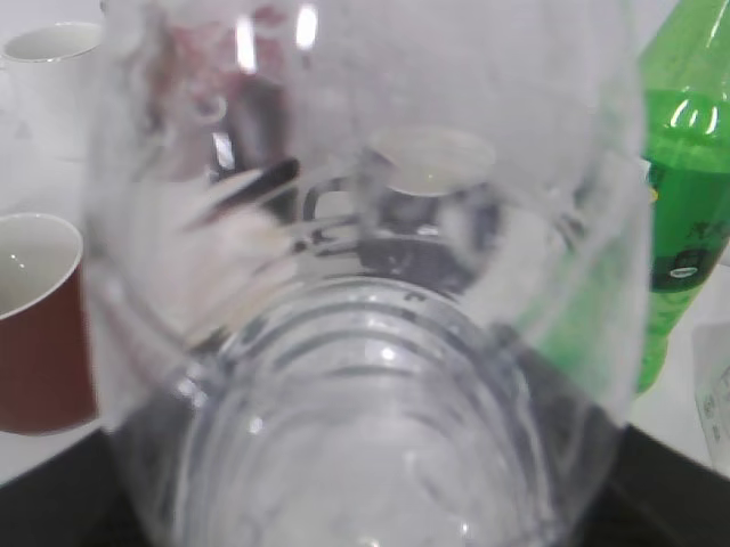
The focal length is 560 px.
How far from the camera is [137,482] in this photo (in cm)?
6.8

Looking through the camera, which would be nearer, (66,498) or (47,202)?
(66,498)

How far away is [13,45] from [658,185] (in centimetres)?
46.0

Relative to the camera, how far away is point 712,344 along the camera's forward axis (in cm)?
28.9

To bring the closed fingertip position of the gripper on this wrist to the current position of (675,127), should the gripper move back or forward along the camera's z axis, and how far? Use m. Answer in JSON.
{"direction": "forward", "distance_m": 0.076}

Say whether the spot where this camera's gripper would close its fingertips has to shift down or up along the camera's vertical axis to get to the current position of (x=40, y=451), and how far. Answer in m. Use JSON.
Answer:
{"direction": "down", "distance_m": 0.067}

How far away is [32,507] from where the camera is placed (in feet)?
0.204

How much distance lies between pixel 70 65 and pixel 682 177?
0.400 metres

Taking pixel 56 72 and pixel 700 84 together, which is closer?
pixel 700 84

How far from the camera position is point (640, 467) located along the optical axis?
6.9 centimetres

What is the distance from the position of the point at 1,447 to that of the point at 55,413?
0.119ft

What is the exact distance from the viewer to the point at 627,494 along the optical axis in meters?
0.063

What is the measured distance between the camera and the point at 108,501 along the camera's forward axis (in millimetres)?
63

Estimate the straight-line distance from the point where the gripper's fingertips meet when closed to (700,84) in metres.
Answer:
0.155

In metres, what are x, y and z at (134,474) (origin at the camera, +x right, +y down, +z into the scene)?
(-0.029, 0.028, 0.070)

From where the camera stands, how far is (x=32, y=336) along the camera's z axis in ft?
0.773

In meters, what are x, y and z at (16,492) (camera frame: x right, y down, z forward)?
(-0.041, 0.028, 0.066)

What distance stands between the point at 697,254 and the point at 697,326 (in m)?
0.100

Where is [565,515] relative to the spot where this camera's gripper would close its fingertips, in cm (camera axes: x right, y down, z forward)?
(2.5, 0.7, -5.2)

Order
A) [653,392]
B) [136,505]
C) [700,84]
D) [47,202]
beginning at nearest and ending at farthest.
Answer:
[136,505], [700,84], [653,392], [47,202]

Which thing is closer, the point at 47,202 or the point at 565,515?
the point at 565,515

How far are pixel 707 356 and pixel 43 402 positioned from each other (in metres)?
0.317

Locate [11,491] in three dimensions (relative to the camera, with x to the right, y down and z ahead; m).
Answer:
(-0.042, 0.028, 0.066)

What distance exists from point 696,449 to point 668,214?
0.377 ft

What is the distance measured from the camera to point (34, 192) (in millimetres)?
408

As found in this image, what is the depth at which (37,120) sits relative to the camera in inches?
16.94

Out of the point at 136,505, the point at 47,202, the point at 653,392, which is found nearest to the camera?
the point at 136,505
